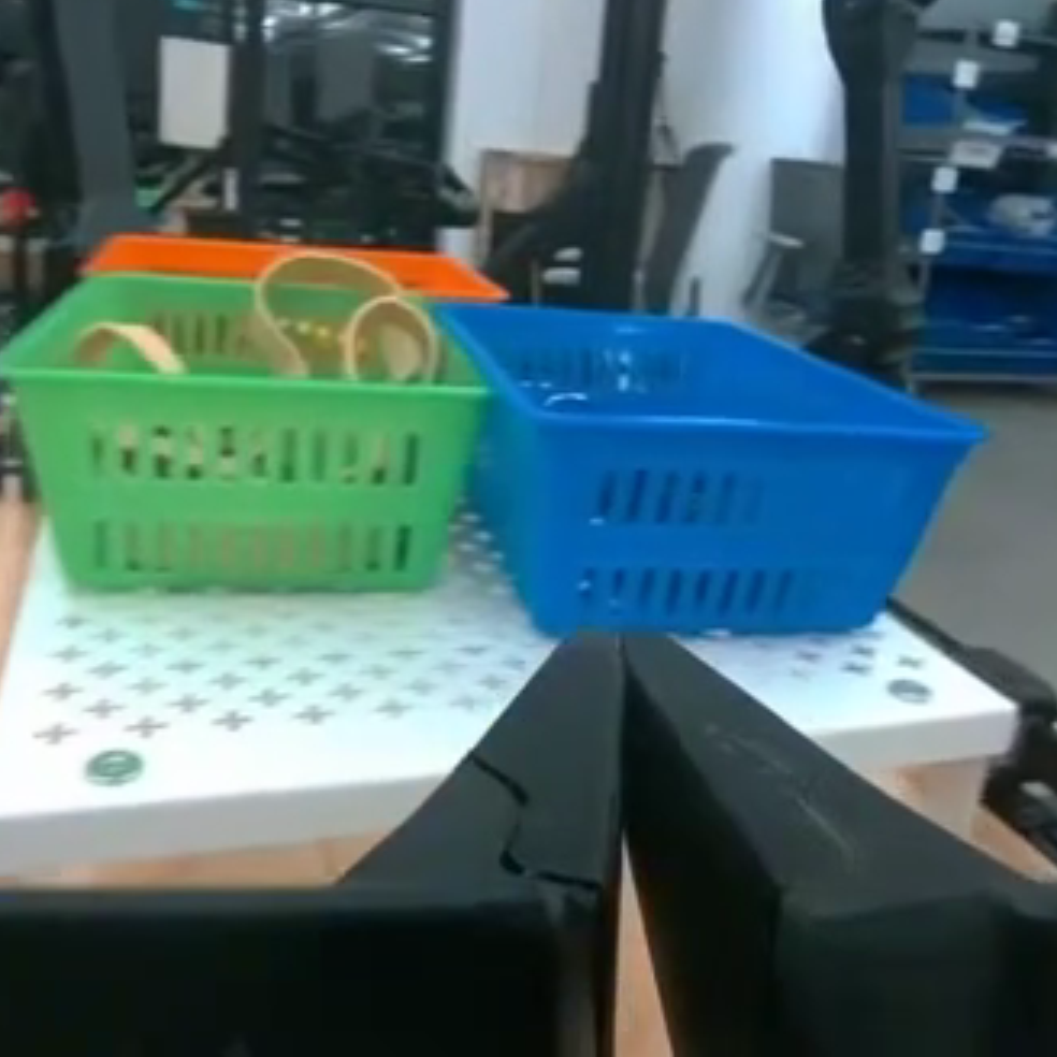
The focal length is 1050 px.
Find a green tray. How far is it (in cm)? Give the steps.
Pixel: (243, 478)
Edges: (24, 431), (475, 431)
Span in the image = 475 - 24 = 451 px
Real span ≈ 10.0 cm
Depth = focal length * real span / span in the image = 1050 * 10.0 / 451 = 23.3 cm
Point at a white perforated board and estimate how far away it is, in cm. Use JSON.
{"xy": [214, 720], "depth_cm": 20.4}
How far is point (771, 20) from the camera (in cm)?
389.2
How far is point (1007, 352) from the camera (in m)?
4.858
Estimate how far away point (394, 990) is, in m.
0.035
